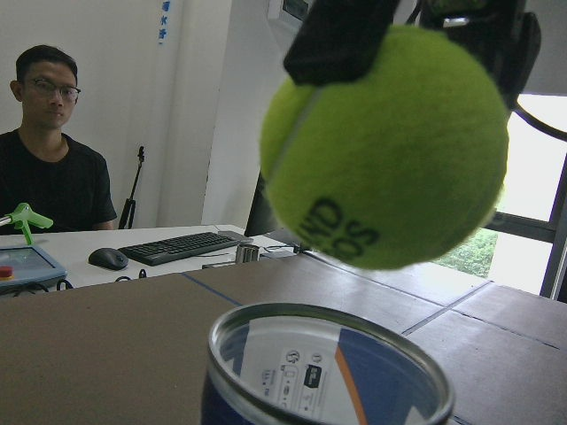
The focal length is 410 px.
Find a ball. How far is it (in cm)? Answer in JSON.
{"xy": [383, 166], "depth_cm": 12.6}
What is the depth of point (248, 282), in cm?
82.7
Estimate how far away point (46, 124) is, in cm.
131.3
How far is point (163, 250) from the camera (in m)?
1.235
